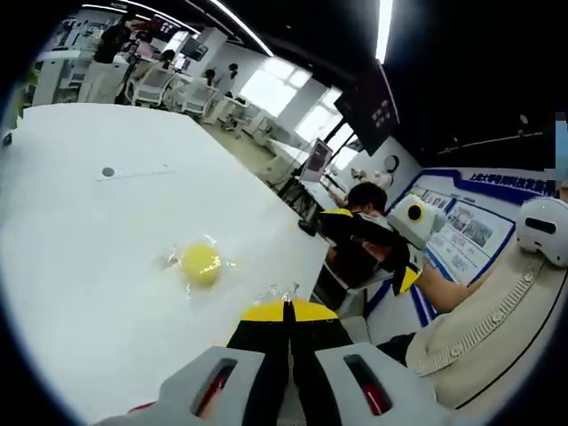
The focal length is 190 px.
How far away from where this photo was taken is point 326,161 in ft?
3.859

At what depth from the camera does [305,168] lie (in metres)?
0.959

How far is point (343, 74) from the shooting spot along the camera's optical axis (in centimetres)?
337.0

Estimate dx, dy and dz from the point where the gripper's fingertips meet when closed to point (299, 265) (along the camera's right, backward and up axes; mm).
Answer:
(41, -464, -119)

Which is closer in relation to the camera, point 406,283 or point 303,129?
point 406,283

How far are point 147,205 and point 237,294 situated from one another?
29.3 cm

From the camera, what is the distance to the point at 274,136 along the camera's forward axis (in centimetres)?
481.0

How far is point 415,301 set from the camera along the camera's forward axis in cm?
140.1

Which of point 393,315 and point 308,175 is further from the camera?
point 393,315

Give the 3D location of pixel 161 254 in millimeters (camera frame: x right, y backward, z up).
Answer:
(-246, -302, -80)

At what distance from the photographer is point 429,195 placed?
266.4cm

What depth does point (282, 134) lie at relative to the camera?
4769mm

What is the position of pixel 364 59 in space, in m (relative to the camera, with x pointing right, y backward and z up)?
(1.408, -2.368, 2.813)

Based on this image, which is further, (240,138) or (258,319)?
(240,138)

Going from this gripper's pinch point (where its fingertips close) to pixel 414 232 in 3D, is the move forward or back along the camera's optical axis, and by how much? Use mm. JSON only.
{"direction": "forward", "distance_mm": 106}

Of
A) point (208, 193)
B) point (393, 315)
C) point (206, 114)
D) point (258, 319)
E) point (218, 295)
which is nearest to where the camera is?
point (258, 319)

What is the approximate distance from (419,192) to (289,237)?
3733mm

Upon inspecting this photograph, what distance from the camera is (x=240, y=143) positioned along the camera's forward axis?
4.155 meters

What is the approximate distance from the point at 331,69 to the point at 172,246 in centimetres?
490.7

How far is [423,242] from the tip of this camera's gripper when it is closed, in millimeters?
221

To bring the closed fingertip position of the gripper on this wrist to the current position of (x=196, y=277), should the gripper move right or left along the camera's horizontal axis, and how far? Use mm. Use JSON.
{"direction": "left", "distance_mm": 164}

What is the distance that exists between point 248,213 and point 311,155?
509 millimetres

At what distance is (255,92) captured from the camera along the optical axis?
15.325 ft

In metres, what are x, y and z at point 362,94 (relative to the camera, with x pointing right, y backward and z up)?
(0.353, -0.706, 0.559)

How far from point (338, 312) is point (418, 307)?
99.0 centimetres

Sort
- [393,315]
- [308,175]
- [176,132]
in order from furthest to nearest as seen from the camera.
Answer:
[393,315], [308,175], [176,132]

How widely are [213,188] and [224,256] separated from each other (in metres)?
0.278
